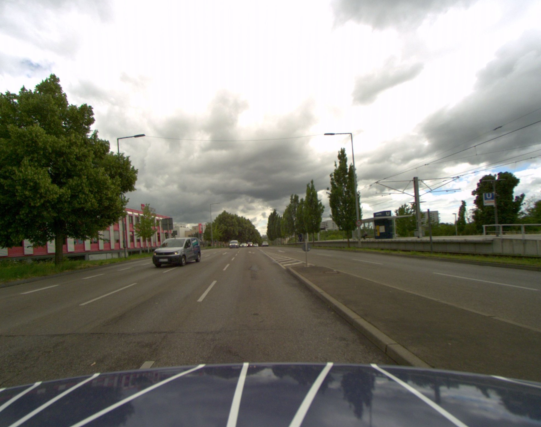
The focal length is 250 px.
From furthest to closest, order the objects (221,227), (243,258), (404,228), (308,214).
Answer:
(221,227) → (404,228) → (308,214) → (243,258)

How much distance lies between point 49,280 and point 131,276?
184 inches

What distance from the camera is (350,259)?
55.1ft

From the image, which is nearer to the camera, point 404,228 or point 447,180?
point 447,180

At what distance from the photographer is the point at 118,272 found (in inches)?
514

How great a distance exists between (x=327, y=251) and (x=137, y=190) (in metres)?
18.2

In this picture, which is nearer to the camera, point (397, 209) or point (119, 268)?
point (119, 268)

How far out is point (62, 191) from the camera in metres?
12.6

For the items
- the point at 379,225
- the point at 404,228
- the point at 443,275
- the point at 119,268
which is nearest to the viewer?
the point at 443,275

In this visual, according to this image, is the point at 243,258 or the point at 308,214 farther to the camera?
the point at 308,214

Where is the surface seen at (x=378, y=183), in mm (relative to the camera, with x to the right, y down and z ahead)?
(10926, -2947, 27271)

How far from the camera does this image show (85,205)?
13377 mm

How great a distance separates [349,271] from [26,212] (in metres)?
16.2

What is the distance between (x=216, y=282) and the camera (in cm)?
918

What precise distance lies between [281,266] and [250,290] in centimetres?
616

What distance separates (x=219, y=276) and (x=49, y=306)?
583cm

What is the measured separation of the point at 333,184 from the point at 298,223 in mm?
15706

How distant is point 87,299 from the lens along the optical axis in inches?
270

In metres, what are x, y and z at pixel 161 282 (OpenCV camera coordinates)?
(-4.36, 2.77, 9.30)

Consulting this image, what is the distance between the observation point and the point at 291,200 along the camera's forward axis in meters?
49.8

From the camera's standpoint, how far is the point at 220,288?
801cm

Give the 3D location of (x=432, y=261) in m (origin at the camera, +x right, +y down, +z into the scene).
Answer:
(8.62, 2.65, 14.06)

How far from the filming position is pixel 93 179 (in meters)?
13.9
